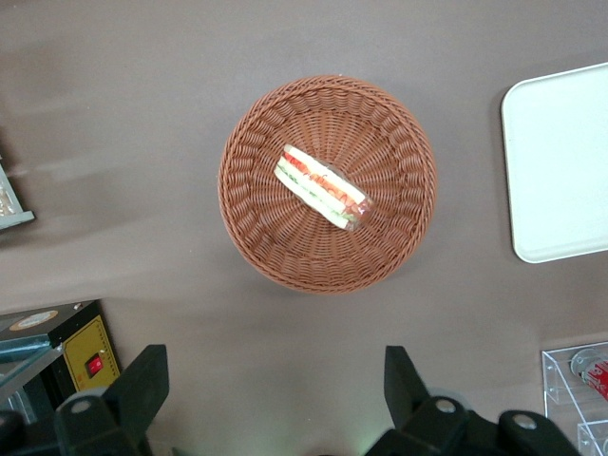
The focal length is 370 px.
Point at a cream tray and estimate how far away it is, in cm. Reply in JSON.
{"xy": [560, 161], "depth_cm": 52.9}
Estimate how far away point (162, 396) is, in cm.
14.2
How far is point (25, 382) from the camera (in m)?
0.421
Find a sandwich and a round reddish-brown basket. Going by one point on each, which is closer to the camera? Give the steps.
Sandwich: at (322, 186), depth ~ 45.2 cm
Round reddish-brown basket: at (257, 218), depth ~ 54.8 cm
Depths: 45.2 < 54.8
Answer: sandwich
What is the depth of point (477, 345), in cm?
59.9
